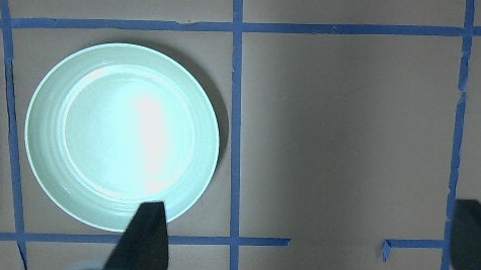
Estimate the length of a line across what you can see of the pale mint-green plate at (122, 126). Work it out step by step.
Actual span ≈ 19.8 cm
Edges: (27, 155), (215, 116)
Apparent span = √((215 - 27)² + (155 - 116)²) = 192 px
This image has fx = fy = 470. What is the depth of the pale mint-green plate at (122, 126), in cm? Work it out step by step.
Depth = focal length · actual span / apparent span = 470 · 19.8 / 192 = 48.5 cm
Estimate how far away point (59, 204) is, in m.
0.502
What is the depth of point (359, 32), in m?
0.490
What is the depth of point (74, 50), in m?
0.492
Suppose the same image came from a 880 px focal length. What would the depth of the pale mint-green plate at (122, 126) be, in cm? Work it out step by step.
Depth = focal length · actual span / apparent span = 880 · 19.8 / 192 = 90.8 cm
